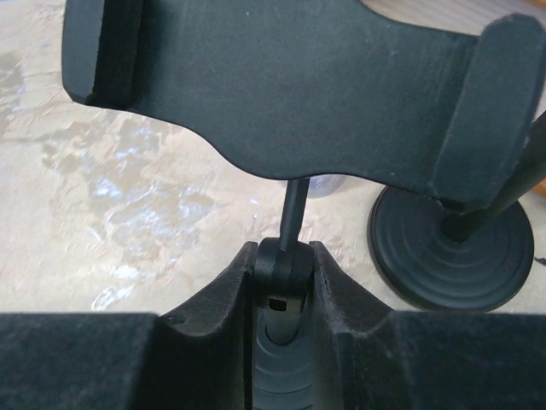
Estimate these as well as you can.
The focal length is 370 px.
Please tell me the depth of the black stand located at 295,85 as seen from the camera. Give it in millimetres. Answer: 68
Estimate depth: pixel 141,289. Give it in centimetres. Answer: 26.9
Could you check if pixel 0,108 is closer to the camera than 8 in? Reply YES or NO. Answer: NO
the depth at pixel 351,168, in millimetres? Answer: 66
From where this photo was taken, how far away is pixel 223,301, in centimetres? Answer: 8.6
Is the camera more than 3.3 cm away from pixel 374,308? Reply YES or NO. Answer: YES
